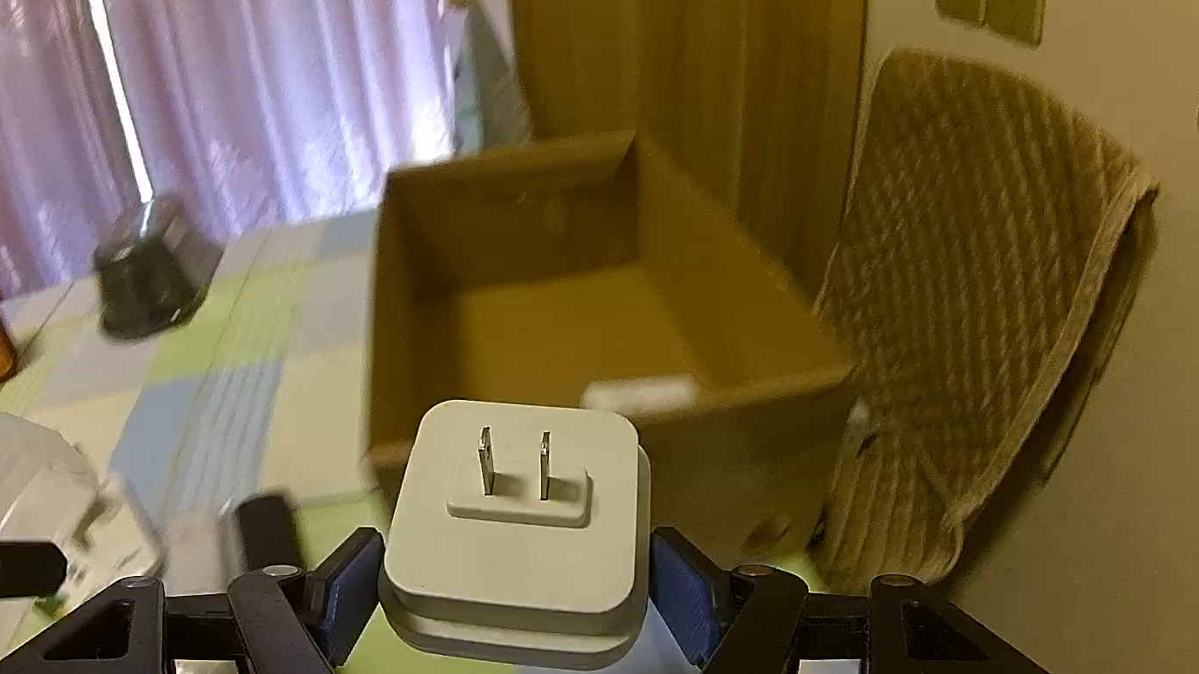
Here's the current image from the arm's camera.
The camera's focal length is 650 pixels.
Quick one: is the white plug adapter farther from the lens than the large cardboard box at (535,271), or closer?

Closer.

Is the white plug adapter narrow enough for the fingers, given they open to 3.9 cm?

Nope.

In the wrist camera image, which vertical direction is the large cardboard box at (535,271) from the white plug adapter? Reply with down or up.

Up.

